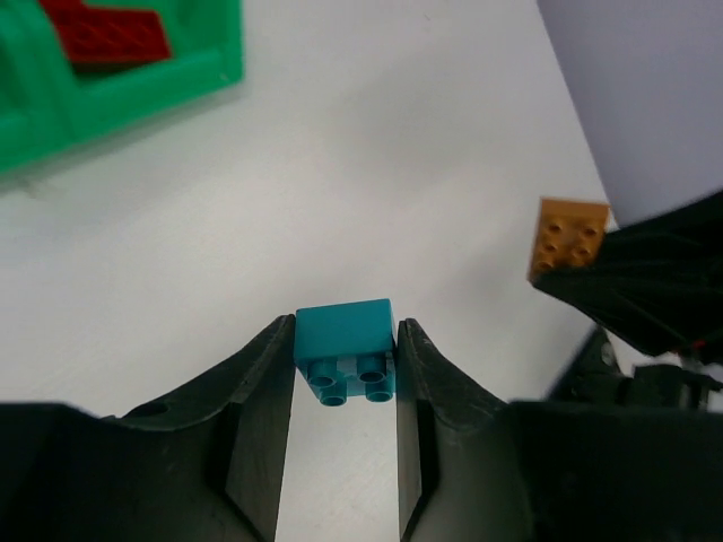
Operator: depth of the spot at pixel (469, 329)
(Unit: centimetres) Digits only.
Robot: 47.0
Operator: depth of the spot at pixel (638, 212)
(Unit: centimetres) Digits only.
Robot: 68.2
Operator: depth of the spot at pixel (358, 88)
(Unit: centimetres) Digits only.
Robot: 39.9
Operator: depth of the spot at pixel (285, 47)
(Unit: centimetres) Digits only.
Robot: 35.8
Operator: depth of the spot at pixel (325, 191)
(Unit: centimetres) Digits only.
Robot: 37.4
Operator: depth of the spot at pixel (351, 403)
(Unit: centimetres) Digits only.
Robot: 38.0
